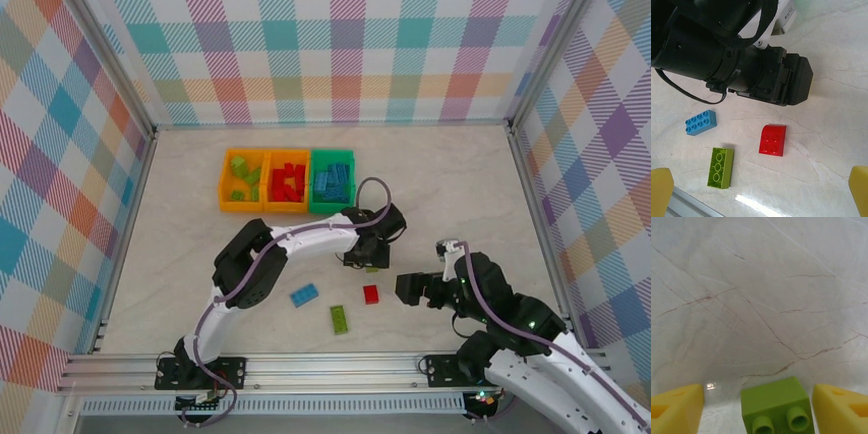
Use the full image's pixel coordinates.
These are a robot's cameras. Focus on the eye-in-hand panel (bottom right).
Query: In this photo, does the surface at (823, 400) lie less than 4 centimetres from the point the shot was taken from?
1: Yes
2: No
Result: 2: No
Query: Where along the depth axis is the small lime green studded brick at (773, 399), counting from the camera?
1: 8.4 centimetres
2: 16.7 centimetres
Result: 1: 8.4 centimetres
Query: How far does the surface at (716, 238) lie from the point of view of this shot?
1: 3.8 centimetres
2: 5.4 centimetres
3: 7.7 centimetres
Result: 3: 7.7 centimetres
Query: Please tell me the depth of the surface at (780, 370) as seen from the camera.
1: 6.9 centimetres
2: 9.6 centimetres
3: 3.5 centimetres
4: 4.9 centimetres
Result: 2: 9.6 centimetres
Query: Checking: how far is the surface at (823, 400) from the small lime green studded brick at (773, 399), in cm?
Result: 2.2 centimetres
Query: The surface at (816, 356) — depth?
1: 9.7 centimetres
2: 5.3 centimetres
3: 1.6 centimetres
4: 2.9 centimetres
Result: 1: 9.7 centimetres
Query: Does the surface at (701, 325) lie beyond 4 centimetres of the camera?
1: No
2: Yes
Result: 2: Yes
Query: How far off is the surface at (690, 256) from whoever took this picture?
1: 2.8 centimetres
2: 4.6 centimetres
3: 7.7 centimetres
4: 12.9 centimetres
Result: 3: 7.7 centimetres
